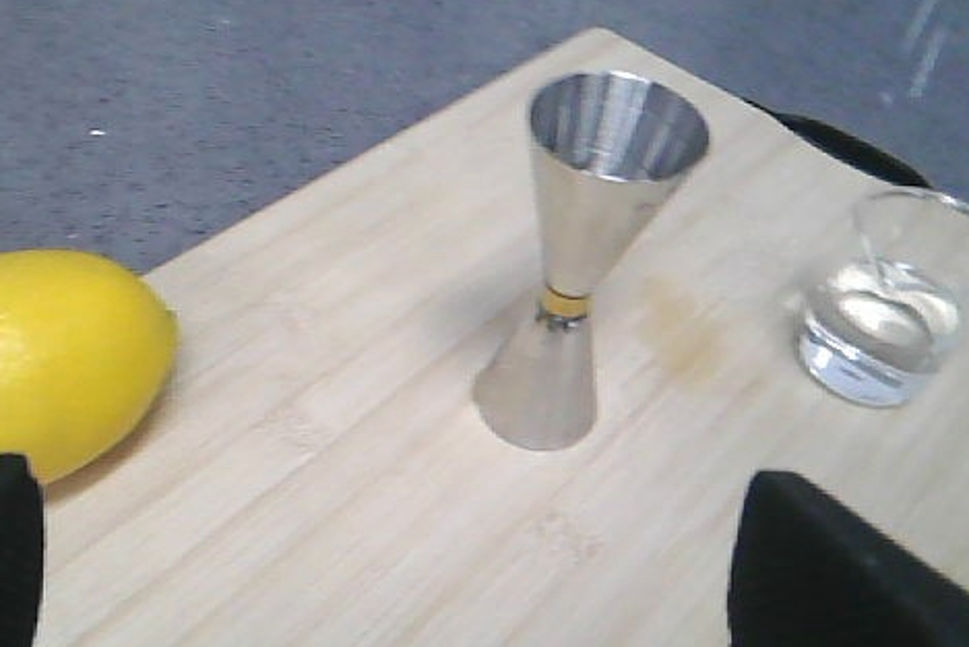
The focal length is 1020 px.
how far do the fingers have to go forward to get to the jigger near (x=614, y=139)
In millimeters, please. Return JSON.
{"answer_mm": 167}

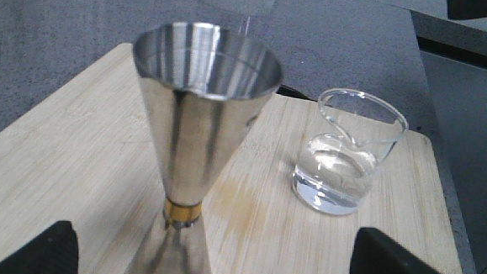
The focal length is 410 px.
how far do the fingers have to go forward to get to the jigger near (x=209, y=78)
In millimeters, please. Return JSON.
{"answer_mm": 44}

